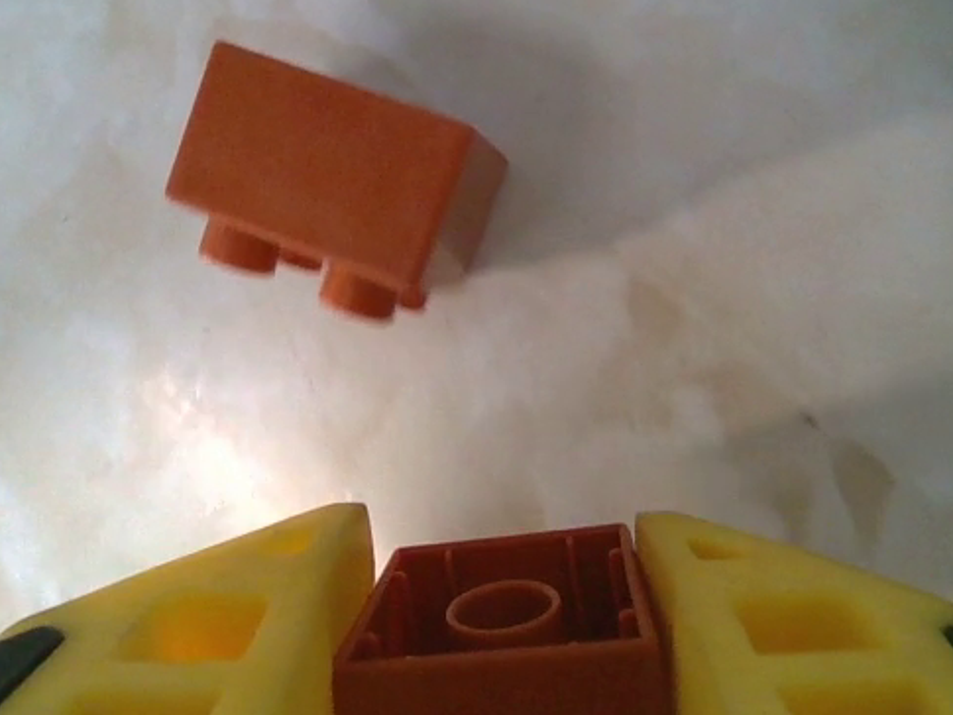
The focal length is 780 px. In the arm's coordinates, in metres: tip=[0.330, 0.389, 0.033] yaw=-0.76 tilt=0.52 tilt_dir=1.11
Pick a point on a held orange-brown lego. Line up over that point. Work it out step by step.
Held orange-brown lego: pixel (504, 631)
Going straight down, the gripper lands at: (498, 547)
Offset right in the picture ≈ 0.002 m
Offset up in the picture ≈ -0.004 m
Picture right, in the arm's axes = (cos(yaw), sin(yaw)) = (cos(-0.76), sin(-0.76)) = (0.725, -0.689)
Picture up, in the arm's axes = (-sin(yaw), cos(yaw)) = (0.689, 0.725)
Move = offset right × picture right + offset up × picture up = 0.002 × (0.725, -0.689) + (-0.004) × (0.689, 0.725) = (-0.001, -0.004) m
New position = tip + move = (0.330, 0.389) + (-0.001, -0.004) = (0.329, 0.385) m
Distance to move = √((-0.001)² + (-0.004)²) = 0.004 m
Already lined up (within 0.02 m)? 0.004 < 0.02, so yes
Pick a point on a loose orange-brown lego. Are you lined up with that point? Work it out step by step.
Loose orange-brown lego: pixel (338, 179)
Going straight down, the gripper lands at: (498, 547)
Offset right in the picture ≈ -0.015 m
Offset up in the picture ≈ 0.044 m
Picture right, in the arm's axes = (cos(yaw), sin(yaw)) = (cos(-0.76), sin(-0.76)) = (0.725, -0.689)
Picture up, in the arm's axes = (-sin(yaw), cos(yaw)) = (0.689, 0.725)
Move = offset right × picture right + offset up × picture up = -0.015 × (0.725, -0.689) + 0.044 × (0.689, 0.725) = (0.019, 0.042) m
New position = tip + move = (0.330, 0.389) + (0.019, 0.042) = (0.349, 0.431) m
Distance to move = √(0.019² + 0.042²) = 0.046 m
Lined up (within 0.02 m)? 0.046 ≥ 0.02, so no
